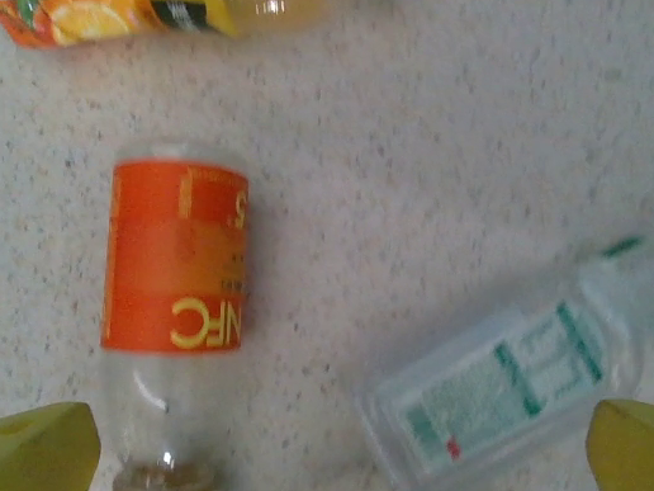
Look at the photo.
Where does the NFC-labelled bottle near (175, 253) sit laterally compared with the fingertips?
6.3 cm left, approximately.
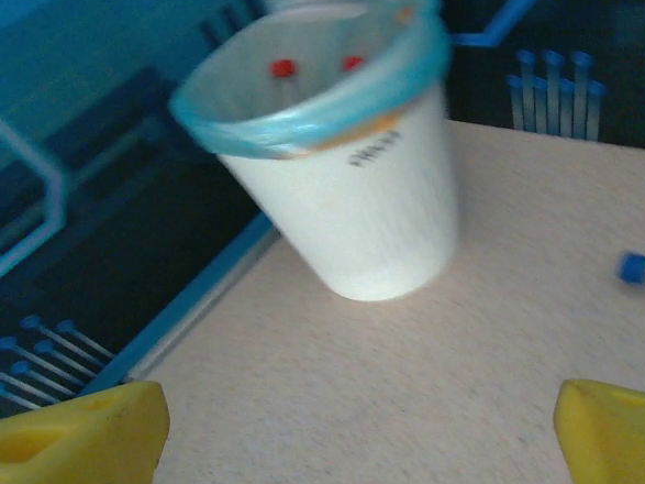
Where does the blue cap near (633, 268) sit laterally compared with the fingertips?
27.7 cm right, approximately.
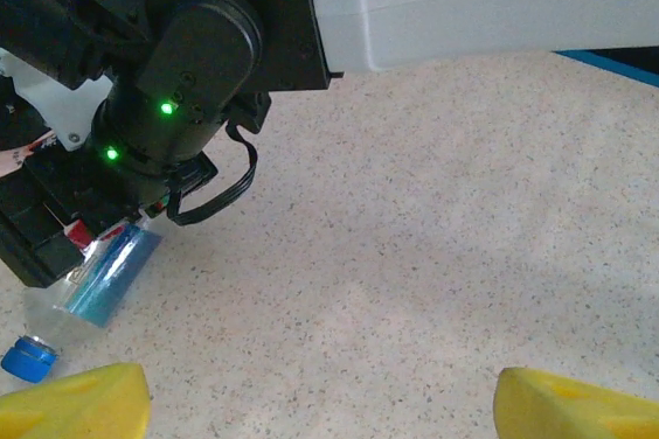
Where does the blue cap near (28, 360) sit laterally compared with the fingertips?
20.3 cm left, approximately.
